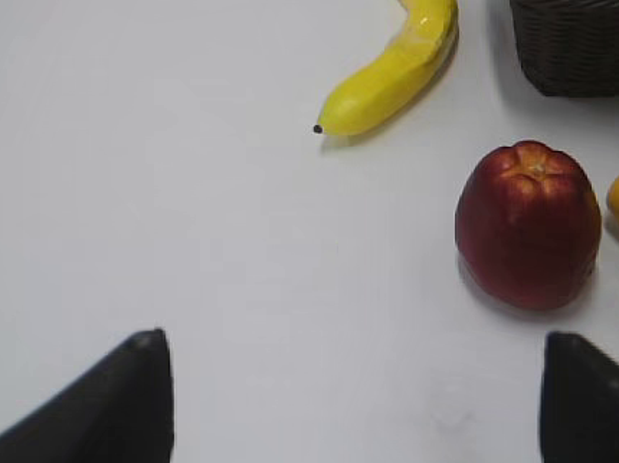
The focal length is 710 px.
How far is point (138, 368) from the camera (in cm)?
10.3
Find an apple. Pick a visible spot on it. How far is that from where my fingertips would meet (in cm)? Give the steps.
Where the fingertips would meet: at (351, 378), depth ≈ 12.0 cm
Apple: at (529, 225), depth ≈ 32.0 cm
Forward = object depth - fingertip depth = 32.0 - 12.0 = 20.0 cm
Right of the fingertips ≈ 8.4 cm
Down from the fingertips ≈ -1.7 cm
Straight-line distance = √(forward² + right² + down²) = √(20.0² + 8.4² + (-1.7)²) = 21.8 cm
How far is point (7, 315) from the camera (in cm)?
37.9
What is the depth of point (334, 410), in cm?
33.7
